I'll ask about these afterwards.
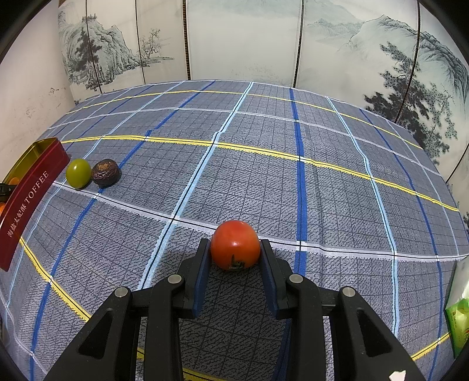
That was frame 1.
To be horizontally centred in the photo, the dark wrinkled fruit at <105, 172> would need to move right.
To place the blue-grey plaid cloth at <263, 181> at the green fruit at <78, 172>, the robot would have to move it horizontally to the left in the image.
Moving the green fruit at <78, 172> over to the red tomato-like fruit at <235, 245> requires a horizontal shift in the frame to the right.
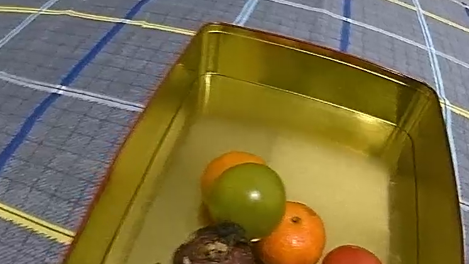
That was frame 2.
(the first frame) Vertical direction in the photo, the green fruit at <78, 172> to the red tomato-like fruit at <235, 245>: down.
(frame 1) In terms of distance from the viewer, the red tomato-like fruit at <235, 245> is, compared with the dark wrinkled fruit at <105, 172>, closer.
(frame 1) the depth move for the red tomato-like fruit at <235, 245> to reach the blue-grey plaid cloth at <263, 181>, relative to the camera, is farther
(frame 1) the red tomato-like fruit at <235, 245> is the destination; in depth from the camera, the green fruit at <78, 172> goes closer
